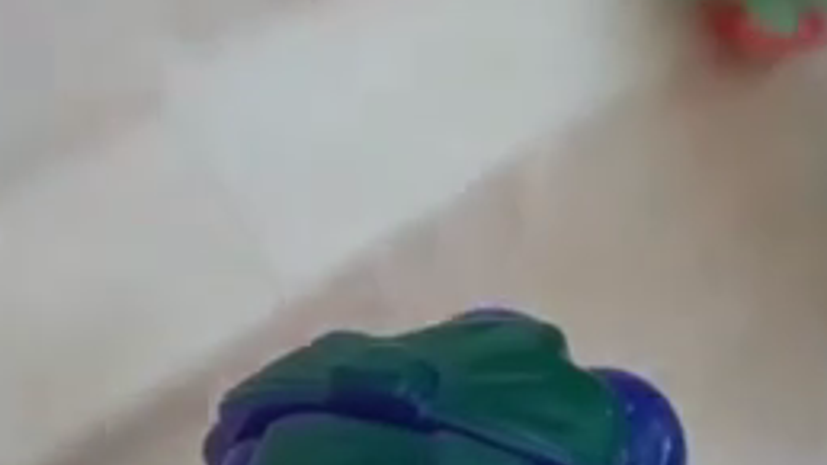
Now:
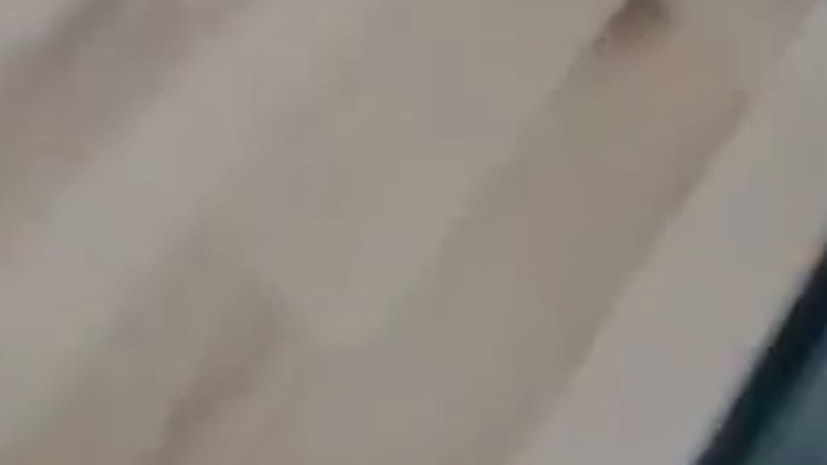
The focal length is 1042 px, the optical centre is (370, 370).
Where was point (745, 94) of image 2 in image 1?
out of view
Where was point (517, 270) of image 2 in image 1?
out of view
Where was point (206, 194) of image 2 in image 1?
out of view
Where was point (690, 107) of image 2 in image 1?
out of view
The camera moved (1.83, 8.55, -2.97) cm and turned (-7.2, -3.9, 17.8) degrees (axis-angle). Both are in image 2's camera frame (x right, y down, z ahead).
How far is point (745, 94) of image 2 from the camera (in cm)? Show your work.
Match in image 1: out of view, so can't triangulate
Estimated depth: about 28.4 cm
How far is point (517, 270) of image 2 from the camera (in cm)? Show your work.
Match in image 1: out of view, so can't triangulate
Estimated depth: about 25.2 cm
